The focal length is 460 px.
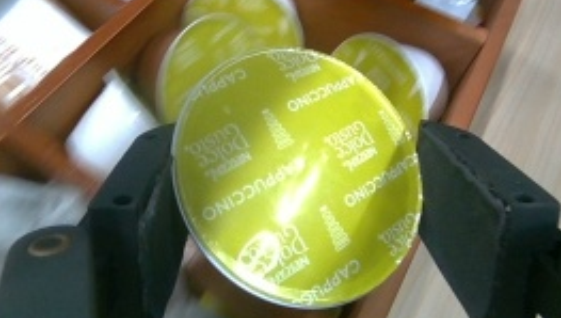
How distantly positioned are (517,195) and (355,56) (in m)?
0.127

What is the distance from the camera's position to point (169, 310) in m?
0.138

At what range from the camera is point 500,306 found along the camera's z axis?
7.1cm

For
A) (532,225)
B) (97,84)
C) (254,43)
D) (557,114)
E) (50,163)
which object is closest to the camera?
(532,225)

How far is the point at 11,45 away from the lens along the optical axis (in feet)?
0.564

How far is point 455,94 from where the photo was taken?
0.184 metres

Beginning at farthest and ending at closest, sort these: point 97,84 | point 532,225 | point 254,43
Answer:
point 254,43, point 97,84, point 532,225

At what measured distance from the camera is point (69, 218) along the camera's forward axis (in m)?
0.133

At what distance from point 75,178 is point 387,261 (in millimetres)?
98

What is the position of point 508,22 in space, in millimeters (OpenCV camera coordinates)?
(91, -55, 185)

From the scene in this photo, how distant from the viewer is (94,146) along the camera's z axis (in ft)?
0.491

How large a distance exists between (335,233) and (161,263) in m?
0.030

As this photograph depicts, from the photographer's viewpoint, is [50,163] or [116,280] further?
[50,163]

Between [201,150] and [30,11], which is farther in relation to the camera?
[30,11]

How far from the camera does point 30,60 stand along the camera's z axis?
172 millimetres

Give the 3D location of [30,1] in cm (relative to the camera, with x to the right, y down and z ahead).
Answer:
(-10.3, -6.5, 18.0)

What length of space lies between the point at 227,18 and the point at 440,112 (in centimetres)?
9.2

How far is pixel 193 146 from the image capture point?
8.2 cm

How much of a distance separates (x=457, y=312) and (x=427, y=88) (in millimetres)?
84

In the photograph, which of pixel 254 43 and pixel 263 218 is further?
pixel 254 43

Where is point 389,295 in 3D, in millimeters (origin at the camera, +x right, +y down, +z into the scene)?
(29, 37, 131)

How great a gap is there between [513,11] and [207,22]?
12.4 cm

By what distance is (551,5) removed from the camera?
0.901ft
